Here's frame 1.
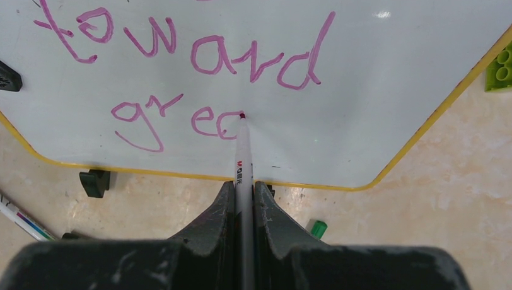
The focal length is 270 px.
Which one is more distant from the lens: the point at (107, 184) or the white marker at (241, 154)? The point at (107, 184) is further.
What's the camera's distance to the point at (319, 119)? 182mm from the camera.
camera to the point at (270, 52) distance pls About 144mm.
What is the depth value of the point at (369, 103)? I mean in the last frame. It's roughly 169mm from the lens.
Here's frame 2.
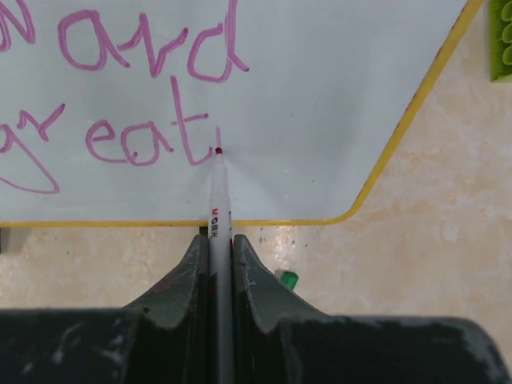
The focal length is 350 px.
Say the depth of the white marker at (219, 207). It's about 153mm away.
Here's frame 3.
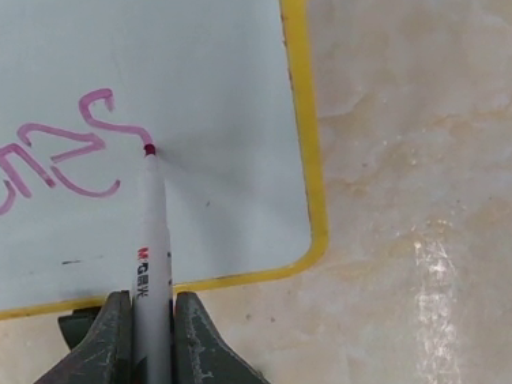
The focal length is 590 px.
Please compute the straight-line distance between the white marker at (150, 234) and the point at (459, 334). I'd say 151mm.
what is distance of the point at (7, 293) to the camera Its depth is about 223mm.
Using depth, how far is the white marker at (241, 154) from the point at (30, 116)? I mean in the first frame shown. roughly 156mm
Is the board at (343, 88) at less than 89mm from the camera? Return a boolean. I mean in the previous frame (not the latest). false
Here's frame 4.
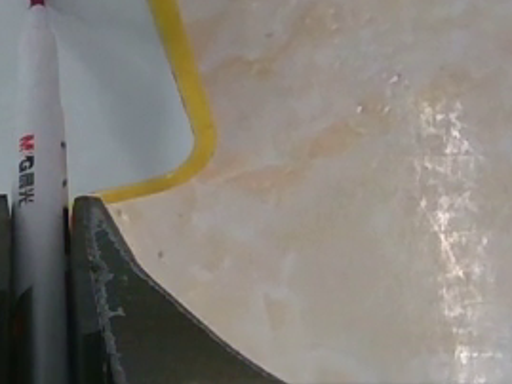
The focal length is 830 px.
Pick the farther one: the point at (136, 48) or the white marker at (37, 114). It's the point at (136, 48).
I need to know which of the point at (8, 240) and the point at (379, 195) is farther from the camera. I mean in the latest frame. The point at (379, 195), I'd say.
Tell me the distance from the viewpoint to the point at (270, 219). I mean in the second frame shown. Around 234mm.
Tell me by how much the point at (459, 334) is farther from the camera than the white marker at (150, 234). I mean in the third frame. 96mm, approximately.
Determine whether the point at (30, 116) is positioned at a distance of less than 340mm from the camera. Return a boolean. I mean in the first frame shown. true
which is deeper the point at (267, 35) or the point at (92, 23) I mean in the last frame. Looks like the point at (267, 35).
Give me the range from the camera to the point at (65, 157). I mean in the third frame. The camera is 178mm from the point at (65, 157).
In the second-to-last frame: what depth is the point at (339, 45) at Roughly 254mm.
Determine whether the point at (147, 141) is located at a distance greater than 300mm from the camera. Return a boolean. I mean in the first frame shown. false
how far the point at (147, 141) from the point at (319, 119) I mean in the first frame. Looks like 129mm.
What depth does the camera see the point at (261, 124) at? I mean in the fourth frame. The point at (261, 124) sits about 252mm away.
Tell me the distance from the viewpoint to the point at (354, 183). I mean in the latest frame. That's 253mm.
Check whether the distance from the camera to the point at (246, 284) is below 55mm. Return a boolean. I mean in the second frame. false
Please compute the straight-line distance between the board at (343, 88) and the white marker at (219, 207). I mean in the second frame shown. I get 76mm.
